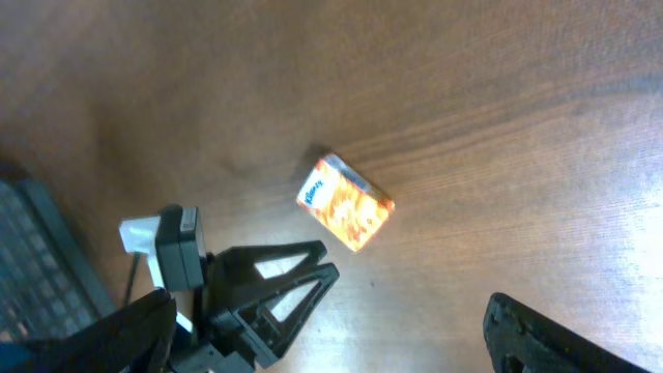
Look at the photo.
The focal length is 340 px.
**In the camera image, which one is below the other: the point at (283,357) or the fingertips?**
the point at (283,357)

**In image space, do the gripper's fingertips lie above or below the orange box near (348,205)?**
below

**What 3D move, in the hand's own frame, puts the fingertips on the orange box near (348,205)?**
1.6 centimeters right, then 6.5 centimeters down, then 18.5 centimeters forward

